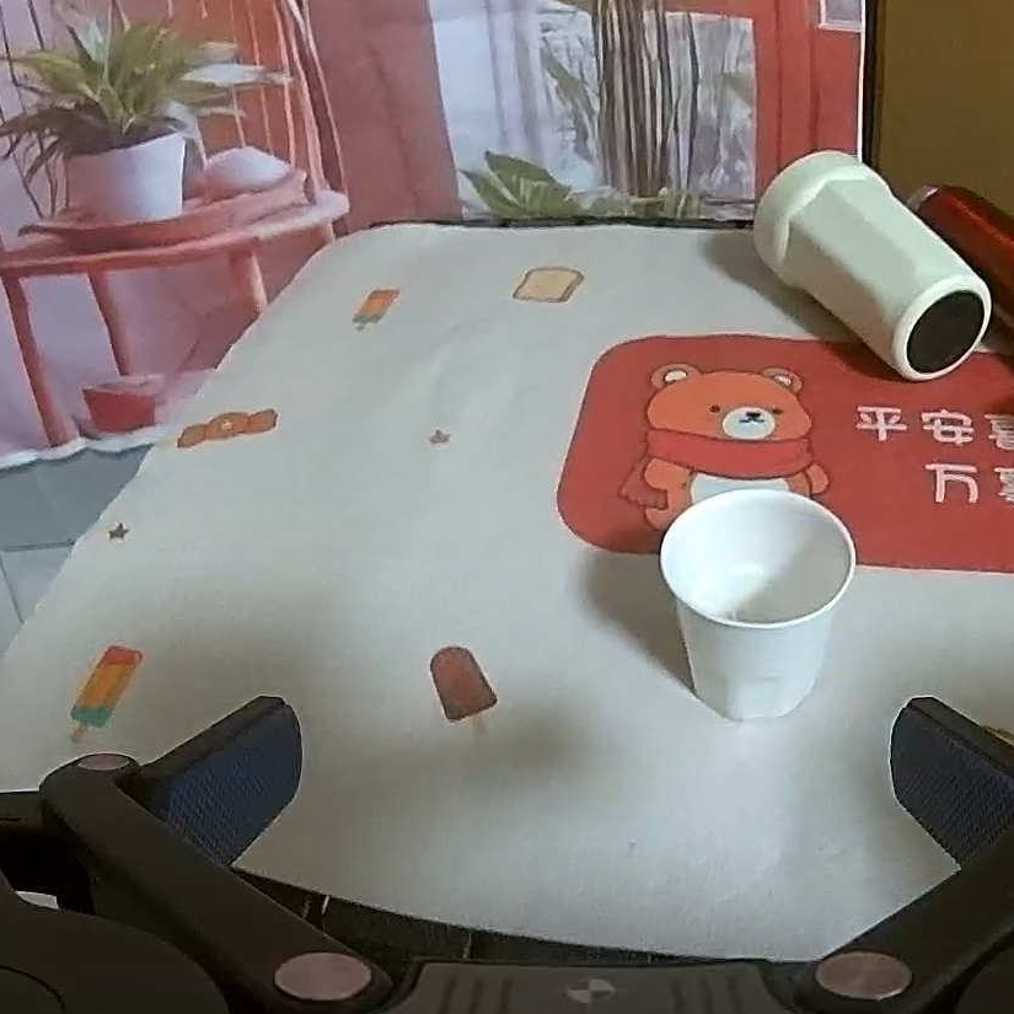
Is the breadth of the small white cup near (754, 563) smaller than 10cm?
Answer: Yes
